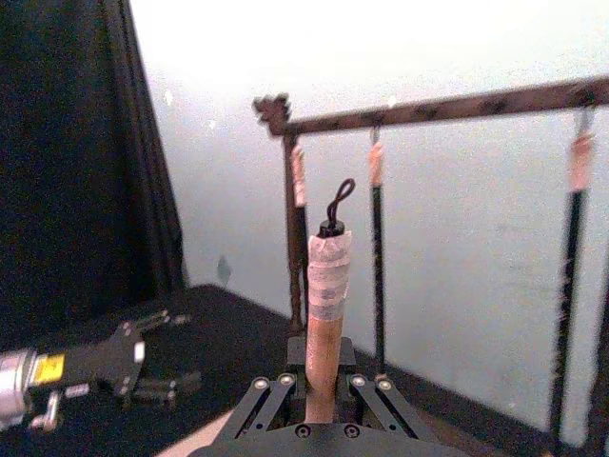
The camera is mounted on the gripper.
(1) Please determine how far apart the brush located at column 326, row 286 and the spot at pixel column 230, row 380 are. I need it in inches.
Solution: 18.7 inches
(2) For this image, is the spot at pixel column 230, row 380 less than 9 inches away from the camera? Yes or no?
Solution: no
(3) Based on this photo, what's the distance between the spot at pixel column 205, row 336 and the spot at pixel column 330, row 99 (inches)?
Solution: 17.8 inches
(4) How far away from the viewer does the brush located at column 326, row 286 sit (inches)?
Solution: 4.5 inches
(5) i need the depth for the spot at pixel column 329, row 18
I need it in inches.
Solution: 19.3 inches
